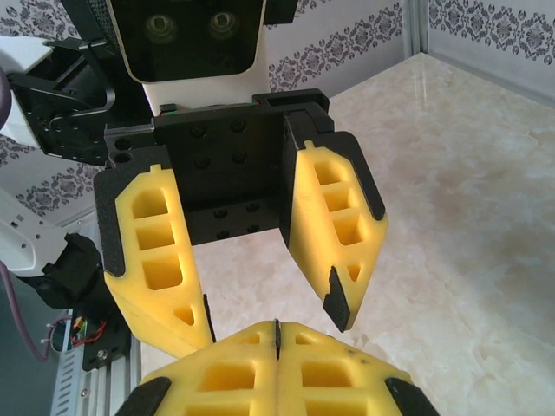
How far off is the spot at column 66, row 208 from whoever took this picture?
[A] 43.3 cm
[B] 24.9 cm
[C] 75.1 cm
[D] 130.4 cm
[C] 75.1 cm
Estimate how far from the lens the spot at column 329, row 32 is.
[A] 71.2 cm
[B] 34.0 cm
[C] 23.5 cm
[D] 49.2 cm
[A] 71.2 cm
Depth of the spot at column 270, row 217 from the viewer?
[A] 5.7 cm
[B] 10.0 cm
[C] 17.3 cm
[C] 17.3 cm
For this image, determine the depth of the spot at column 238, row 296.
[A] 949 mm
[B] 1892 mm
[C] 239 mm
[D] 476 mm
[D] 476 mm
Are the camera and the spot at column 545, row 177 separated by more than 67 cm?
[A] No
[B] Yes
[A] No
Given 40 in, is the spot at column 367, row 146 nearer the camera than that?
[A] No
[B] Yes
[B] Yes
